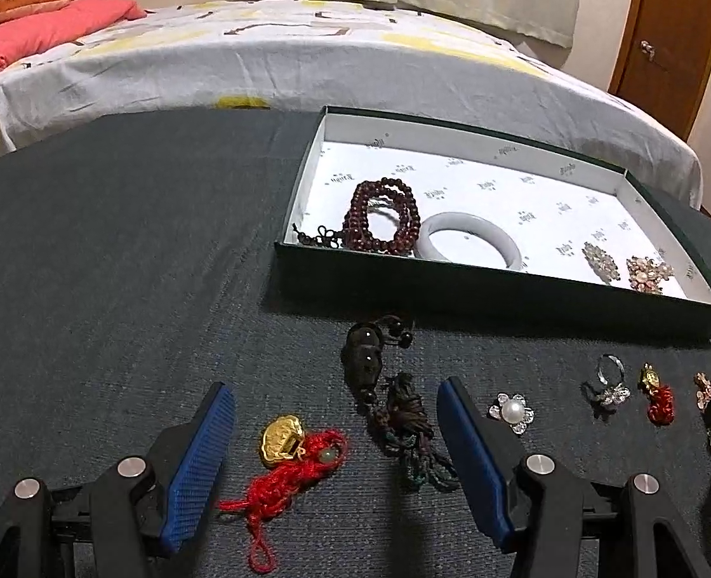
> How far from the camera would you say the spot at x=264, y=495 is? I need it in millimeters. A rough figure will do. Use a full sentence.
The camera sees the spot at x=264, y=495 at a depth of 117mm.
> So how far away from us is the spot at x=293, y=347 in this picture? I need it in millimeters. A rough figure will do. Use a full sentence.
Looking through the camera, the spot at x=293, y=347 is about 177mm away.
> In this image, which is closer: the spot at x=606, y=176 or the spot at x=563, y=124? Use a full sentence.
The nearer to the camera, of the spot at x=606, y=176 and the spot at x=563, y=124, is the spot at x=606, y=176.
